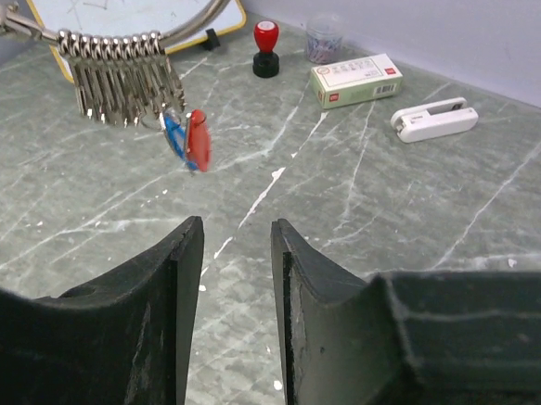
[request] Straight-line distance, gripper fingertips to the small white clip? Reply in plain English.
[reply] My estimate: 38.9 cm.
